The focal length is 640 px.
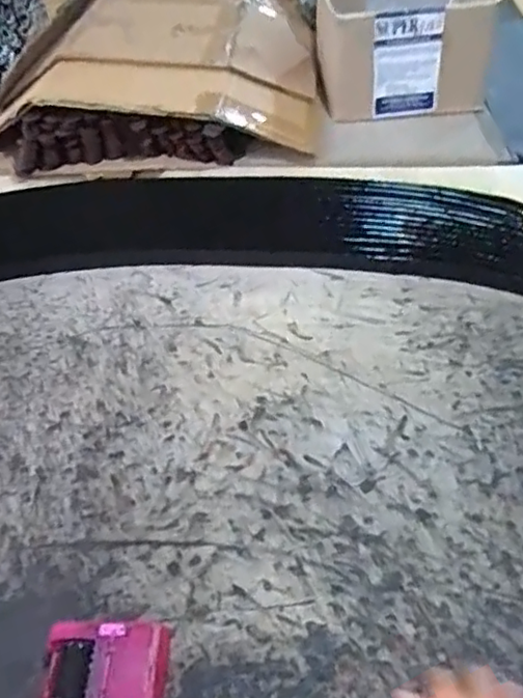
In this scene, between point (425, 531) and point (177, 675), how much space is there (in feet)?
0.972

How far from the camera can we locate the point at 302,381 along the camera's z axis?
87.6cm

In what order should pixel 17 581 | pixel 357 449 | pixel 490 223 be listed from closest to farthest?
1. pixel 17 581
2. pixel 357 449
3. pixel 490 223

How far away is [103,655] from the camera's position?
24.63 inches

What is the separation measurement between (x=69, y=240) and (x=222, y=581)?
0.676 metres

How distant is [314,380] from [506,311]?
324mm

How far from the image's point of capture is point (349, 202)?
1.122 meters

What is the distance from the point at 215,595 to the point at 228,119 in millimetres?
898

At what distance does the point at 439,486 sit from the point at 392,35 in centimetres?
94.8

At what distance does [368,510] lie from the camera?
0.753 metres

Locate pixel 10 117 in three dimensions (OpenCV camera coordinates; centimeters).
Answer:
(-50.2, -46.3, 123.0)

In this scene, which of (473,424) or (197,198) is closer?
(473,424)

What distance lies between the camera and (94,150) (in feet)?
3.993

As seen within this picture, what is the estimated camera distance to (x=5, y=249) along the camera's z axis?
3.631 feet

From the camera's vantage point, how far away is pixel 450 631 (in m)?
0.664

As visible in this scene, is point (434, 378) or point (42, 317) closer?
point (434, 378)

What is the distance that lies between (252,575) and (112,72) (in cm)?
103.5

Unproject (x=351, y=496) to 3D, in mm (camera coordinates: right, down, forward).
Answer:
(105, 169, 767)

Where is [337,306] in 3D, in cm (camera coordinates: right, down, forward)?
(11.7, -6.7, 97.4)

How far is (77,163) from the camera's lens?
1.234m

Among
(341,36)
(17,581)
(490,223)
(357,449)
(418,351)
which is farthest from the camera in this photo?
(341,36)

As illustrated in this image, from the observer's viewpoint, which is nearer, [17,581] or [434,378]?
[17,581]

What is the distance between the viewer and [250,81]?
130.5 cm
